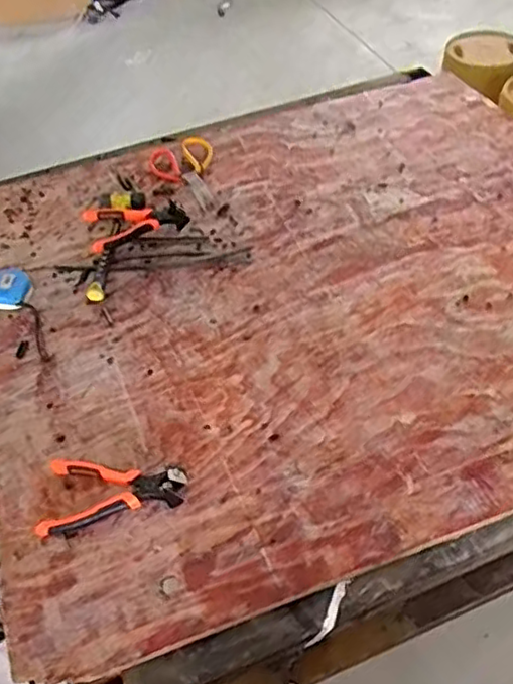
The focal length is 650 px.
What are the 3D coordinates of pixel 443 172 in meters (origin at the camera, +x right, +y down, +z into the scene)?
(0.330, -0.298, 1.156)

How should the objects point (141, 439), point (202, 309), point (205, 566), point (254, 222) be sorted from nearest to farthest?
point (205, 566), point (141, 439), point (202, 309), point (254, 222)

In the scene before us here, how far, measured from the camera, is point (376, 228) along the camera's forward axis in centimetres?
106.6

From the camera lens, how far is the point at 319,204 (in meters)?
1.116

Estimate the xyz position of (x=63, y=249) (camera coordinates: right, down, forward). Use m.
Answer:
(-0.321, -0.154, 1.075)

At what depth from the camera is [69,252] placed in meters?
1.063

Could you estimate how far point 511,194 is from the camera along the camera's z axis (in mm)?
1100

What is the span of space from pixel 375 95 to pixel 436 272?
53.5 cm

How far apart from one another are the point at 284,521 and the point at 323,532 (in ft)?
0.146

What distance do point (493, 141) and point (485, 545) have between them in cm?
79.3

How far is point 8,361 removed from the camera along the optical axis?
914 millimetres

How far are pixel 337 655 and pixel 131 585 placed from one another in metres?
0.300

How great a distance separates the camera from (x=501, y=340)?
0.890m

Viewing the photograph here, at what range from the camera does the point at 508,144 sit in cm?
120.3

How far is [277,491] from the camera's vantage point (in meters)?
0.751

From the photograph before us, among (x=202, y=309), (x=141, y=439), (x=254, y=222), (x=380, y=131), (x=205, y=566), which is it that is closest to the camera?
(x=205, y=566)

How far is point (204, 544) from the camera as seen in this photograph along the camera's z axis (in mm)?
712

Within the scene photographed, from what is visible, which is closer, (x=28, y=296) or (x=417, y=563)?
(x=417, y=563)

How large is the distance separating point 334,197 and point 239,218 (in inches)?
6.67

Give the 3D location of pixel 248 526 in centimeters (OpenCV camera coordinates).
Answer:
(-0.9, 20.8, 72.2)

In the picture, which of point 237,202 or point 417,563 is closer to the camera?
point 417,563

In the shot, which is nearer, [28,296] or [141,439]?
[141,439]

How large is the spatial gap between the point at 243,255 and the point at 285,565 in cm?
51.9
